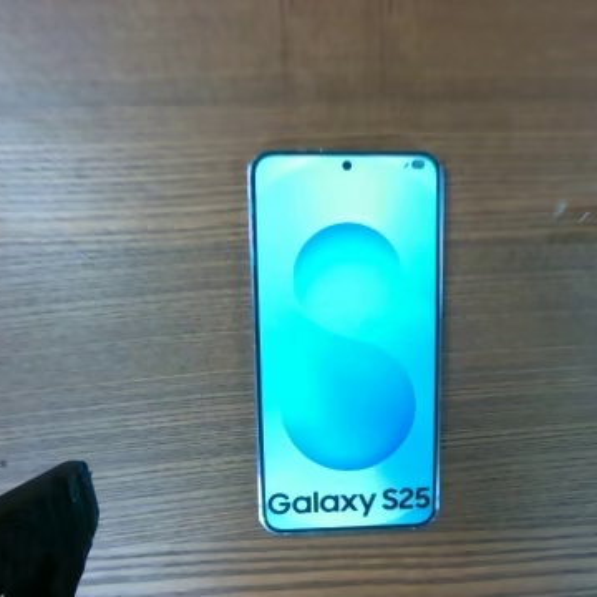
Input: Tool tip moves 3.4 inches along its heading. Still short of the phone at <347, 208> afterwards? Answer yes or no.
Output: Yes.
